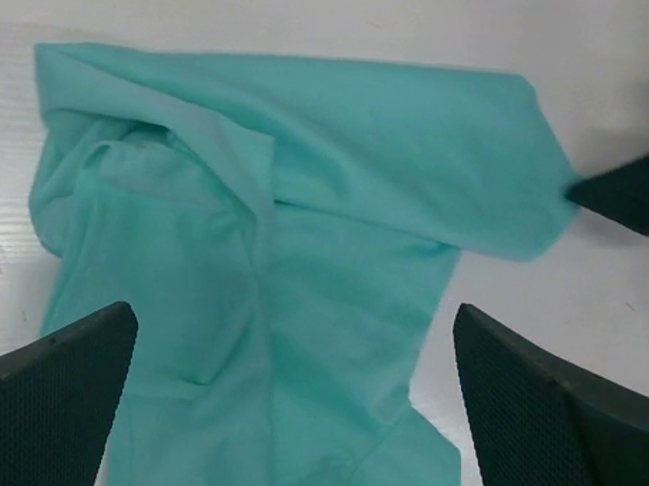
Work out how far the spot at pixel (292, 407) is from the spot at pixel (67, 131). Measure in metres. Digits only. 0.227
nearer the camera? the spot at pixel (533, 127) or the spot at pixel (319, 405) spot at pixel (319, 405)
What's the camera's distance to the spot at pixel (67, 131) in metres? Digits only. 0.321
